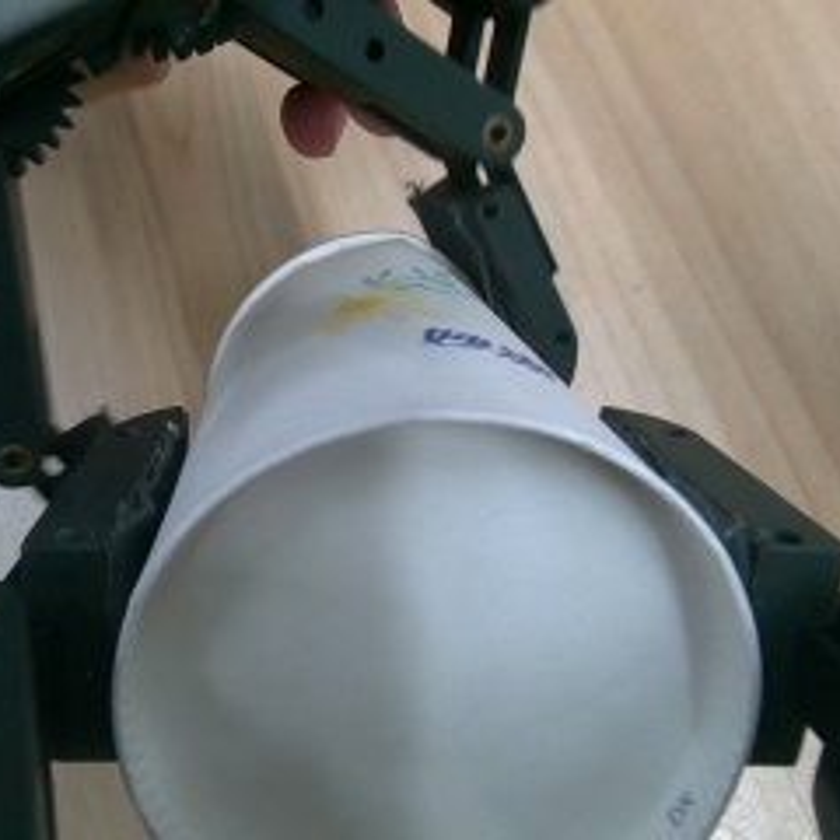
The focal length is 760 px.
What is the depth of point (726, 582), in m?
0.069
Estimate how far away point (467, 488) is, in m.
0.068
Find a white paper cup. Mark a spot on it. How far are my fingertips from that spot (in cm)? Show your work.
Where the fingertips would meet: at (384, 463), depth: about 11.2 cm
White paper cup: at (442, 645), depth: about 7.2 cm
Forward = object depth - fingertip depth = 7.2 - 11.2 = -4.0 cm
Right of the fingertips: about 0.2 cm
Down from the fingertips: about 1.5 cm
Straight-line distance = sqrt(forward^2 + right^2 + down^2) = sqrt((-4.0)^2 + 0.2^2 + 1.5^2) = 4.3 cm
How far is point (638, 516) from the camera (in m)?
0.069
